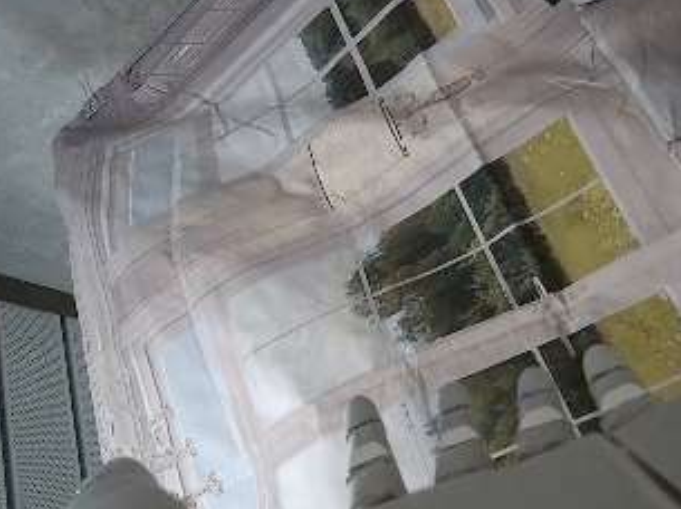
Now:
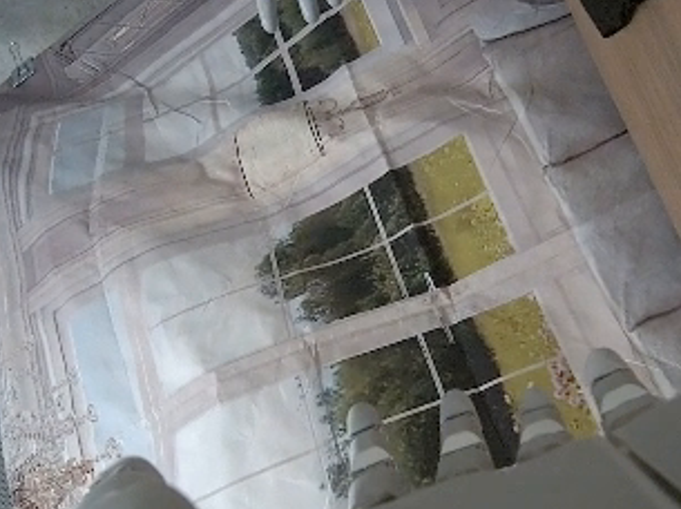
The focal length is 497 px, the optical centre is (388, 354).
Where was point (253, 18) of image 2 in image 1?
[317, 17]
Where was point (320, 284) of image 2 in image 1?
[416, 299]
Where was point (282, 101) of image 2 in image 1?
[355, 102]
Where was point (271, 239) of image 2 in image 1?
[358, 253]
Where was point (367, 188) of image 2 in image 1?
[458, 187]
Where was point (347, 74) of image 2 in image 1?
[423, 64]
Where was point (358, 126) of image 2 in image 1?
[443, 119]
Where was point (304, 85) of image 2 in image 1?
[377, 82]
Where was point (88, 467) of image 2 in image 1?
[190, 501]
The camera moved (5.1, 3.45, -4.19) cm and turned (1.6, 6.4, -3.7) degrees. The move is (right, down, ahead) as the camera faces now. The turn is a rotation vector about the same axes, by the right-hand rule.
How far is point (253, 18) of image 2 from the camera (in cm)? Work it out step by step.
Same point in image 1: (317, 17)
Lens distortion: small, but non-square pixels can throw off triangulation
Depth by eye ≈ 74.7 cm
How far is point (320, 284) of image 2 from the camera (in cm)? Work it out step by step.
Same point in image 1: (416, 299)
Lens distortion: small
With the camera's turn undone = (416, 299) rotated by (-1.6, -6.4, 3.7) degrees = (363, 313)
Disparity in x = 363 − 320 = 43 px
Pixels from centre = 363 − 388 = -25 px
Depth = (focal length × move right − pixels from centre × move ahead) ÷ disparity = (497 × 5.1 − (-25) × (-4.19)) ÷ 43 = (2534.7 − 104.75) ÷ 43 = 2429.95 ÷ 43 = 56.5 cm
